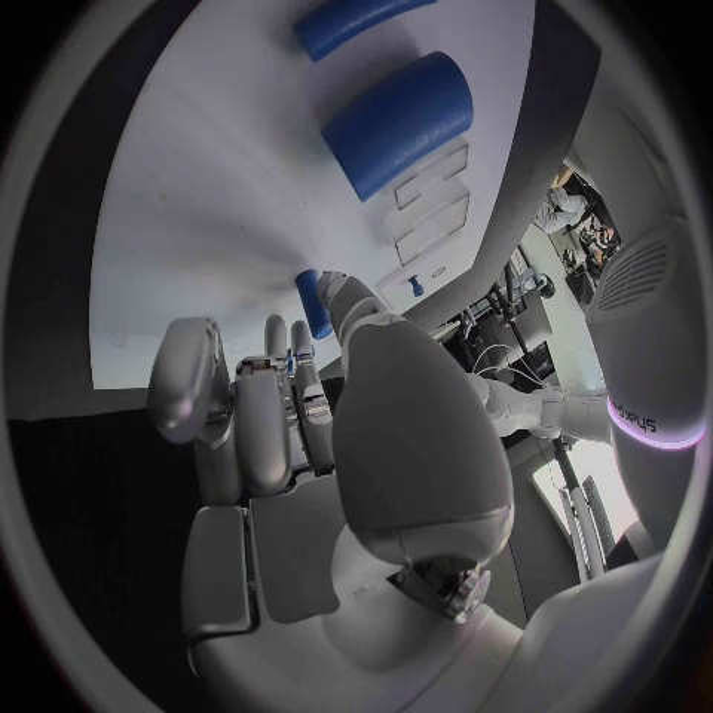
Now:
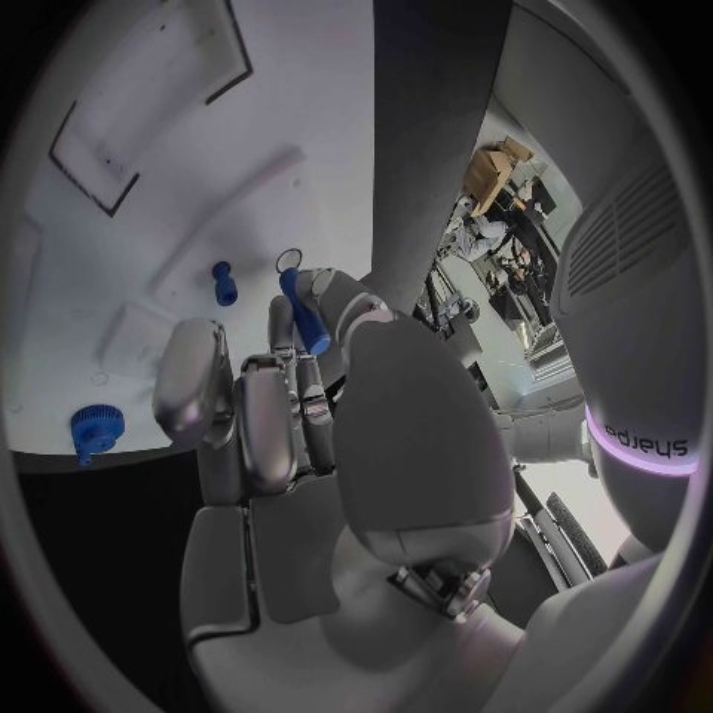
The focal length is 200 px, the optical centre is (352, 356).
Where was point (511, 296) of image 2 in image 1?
[588, 279]
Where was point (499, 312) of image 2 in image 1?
[575, 293]
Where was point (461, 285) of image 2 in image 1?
[537, 259]
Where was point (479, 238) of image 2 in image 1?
[557, 210]
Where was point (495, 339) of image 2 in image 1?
[567, 322]
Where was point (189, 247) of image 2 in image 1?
[405, 266]
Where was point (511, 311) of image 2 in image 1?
[587, 294]
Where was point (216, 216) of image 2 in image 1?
[421, 254]
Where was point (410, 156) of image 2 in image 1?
[506, 211]
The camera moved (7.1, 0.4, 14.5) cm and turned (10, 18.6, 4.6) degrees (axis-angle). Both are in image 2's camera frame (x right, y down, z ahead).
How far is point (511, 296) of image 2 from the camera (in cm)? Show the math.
Same point in image 1: (588, 279)
Lens distortion: too large to triangulate
Estimated depth ≈ 230.7 cm
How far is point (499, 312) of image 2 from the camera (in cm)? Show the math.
Same point in image 1: (575, 293)
Lens distortion: too large to triangulate
Estimated depth ≈ 247.2 cm
